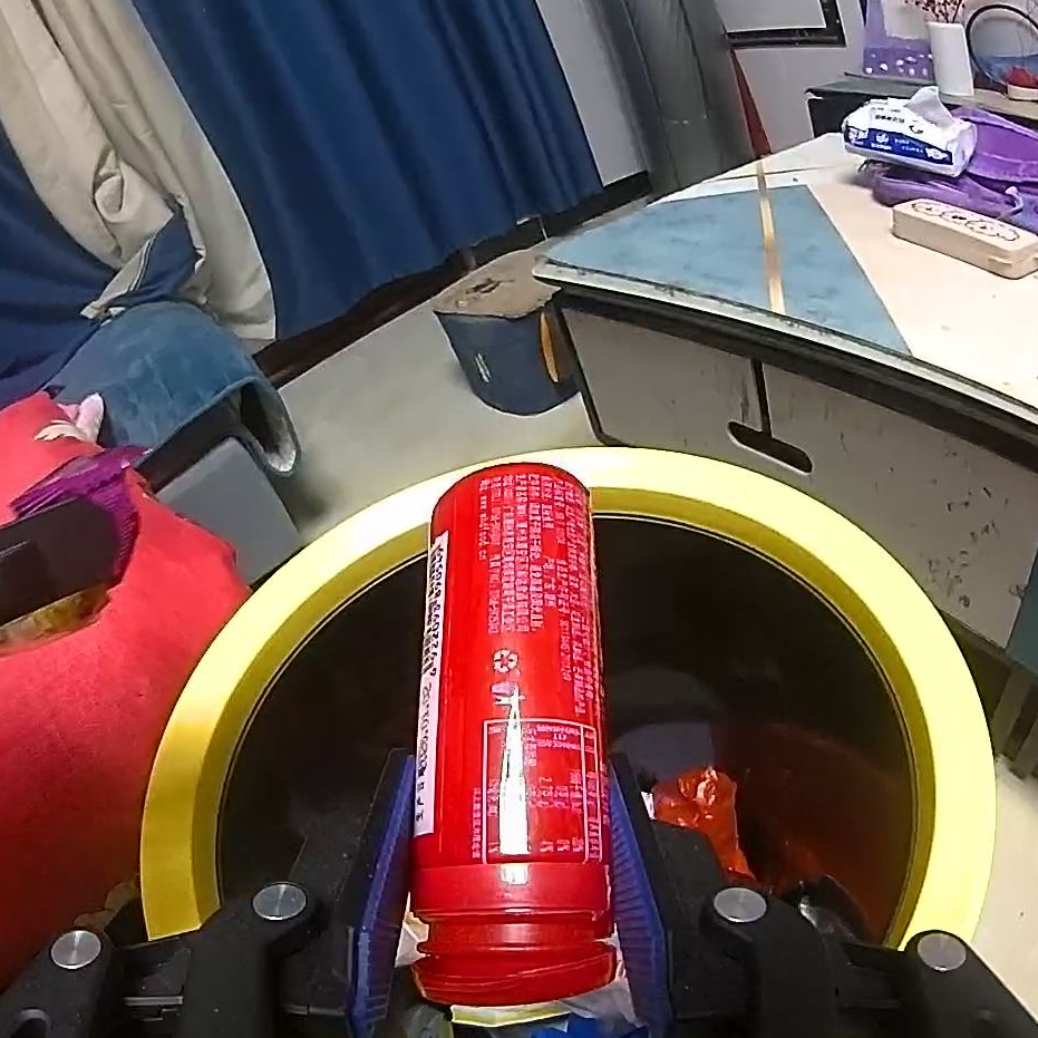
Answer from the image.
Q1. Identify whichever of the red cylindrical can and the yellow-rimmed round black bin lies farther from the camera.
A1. yellow-rimmed round black bin

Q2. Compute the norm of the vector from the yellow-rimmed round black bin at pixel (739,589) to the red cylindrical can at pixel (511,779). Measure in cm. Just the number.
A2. 19.0

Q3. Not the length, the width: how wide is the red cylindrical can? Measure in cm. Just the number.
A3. 3.0

